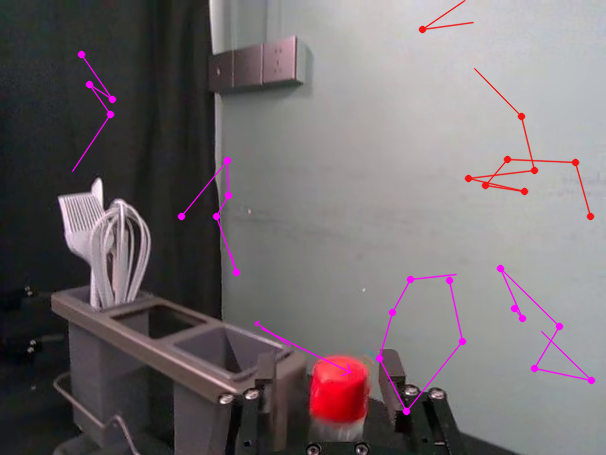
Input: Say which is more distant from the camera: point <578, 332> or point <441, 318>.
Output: Point <441, 318>
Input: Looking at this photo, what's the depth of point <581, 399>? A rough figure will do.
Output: 58 centimetres
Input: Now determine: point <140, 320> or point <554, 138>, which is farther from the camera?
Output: Point <554, 138>
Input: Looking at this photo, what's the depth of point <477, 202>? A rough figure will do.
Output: 64 centimetres
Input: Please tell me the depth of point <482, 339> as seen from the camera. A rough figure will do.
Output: 66 centimetres
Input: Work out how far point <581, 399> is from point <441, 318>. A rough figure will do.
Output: 24 centimetres
